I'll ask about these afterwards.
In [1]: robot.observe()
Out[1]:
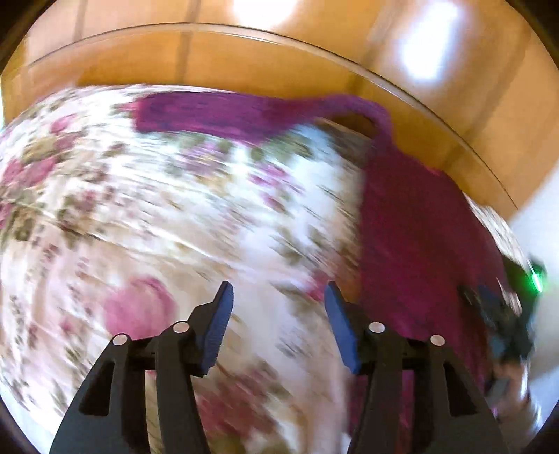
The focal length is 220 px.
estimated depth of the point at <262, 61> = 35.1 cm
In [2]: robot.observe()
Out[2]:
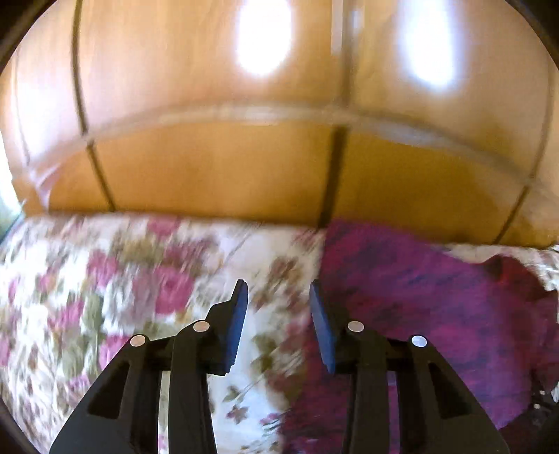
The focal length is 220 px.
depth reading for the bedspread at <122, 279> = 18.9 cm
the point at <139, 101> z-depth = 20.1 cm
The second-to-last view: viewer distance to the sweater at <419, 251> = 20.6 cm
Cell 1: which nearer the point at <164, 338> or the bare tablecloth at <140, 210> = the point at <164, 338>
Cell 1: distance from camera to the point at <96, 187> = 15.2 cm
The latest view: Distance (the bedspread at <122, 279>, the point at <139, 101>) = 22.6 cm
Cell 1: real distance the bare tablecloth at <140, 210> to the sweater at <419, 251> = 28.8 cm
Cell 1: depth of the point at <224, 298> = 10.0 cm
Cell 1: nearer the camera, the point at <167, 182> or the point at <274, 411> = the point at <274, 411>
